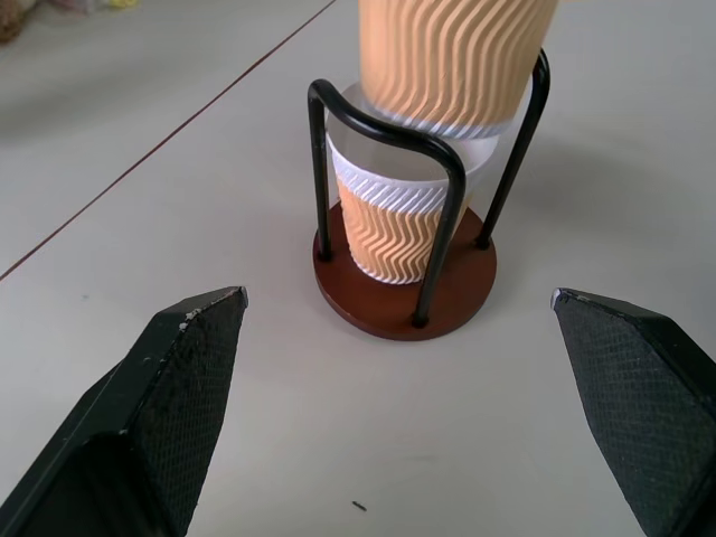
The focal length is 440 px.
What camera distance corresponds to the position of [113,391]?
0.060 m

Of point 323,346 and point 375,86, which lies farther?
point 323,346

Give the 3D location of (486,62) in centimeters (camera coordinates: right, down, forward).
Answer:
(3.5, -5.7, 12.0)

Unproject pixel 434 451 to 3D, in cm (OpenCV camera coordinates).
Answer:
(3.4, 7.9, 19.1)

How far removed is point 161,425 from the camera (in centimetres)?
6.2

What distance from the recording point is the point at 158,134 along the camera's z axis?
29.3 centimetres

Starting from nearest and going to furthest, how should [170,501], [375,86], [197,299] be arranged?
[170,501] → [197,299] → [375,86]

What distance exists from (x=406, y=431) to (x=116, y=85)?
0.310 metres

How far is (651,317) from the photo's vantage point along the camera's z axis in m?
0.074

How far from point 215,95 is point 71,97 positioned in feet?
0.332

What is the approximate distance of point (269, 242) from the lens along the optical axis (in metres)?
0.249

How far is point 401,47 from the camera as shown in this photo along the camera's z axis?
0.124 m

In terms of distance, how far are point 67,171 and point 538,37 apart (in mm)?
276

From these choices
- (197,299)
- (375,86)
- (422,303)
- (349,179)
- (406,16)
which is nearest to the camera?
(197,299)

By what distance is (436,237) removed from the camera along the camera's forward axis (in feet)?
0.542

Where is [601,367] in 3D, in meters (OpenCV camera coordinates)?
(0.046, 0.019, 0.083)

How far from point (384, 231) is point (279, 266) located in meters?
0.079

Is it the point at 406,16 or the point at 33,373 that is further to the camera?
the point at 33,373

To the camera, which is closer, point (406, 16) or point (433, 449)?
point (406, 16)

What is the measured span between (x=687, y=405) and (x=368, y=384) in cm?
15.6

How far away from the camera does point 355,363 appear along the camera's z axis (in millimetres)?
213

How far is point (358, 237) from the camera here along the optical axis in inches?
7.90

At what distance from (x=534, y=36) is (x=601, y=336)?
87mm
